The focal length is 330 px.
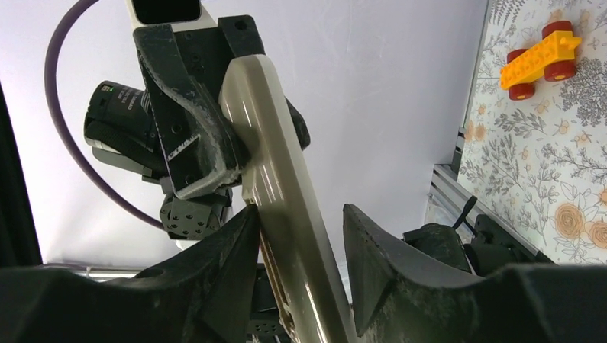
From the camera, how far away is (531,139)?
0.425 m

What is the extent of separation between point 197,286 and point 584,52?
1.498 ft

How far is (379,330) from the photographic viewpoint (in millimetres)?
78

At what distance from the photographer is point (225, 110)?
0.438ft

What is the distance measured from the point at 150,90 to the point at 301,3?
1.672 feet

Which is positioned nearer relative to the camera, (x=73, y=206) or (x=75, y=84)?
(x=75, y=84)

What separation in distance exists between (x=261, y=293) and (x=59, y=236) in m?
0.594

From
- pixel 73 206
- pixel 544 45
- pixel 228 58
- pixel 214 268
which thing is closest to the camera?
pixel 214 268

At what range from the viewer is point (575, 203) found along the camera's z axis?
14.03 inches

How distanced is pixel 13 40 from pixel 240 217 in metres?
0.764

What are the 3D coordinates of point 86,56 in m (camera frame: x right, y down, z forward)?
(-0.415, -0.222, 0.626)

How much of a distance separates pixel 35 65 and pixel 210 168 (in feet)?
2.311

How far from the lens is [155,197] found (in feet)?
2.430

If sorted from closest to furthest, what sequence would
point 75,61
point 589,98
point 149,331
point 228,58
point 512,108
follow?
point 149,331 → point 228,58 → point 589,98 → point 512,108 → point 75,61

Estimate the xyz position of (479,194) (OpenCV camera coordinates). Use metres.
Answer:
(0.292, 0.039, 0.546)

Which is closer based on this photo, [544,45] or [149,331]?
[149,331]

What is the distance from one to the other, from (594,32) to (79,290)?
0.473 meters

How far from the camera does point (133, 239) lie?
78.1 cm

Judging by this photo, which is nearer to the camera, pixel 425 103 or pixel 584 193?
pixel 584 193

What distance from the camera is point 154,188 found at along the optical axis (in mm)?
733

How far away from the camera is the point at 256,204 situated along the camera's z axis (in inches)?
5.33

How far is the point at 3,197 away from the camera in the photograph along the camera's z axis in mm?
1764

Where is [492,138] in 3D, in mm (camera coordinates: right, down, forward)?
(296, -52, 514)
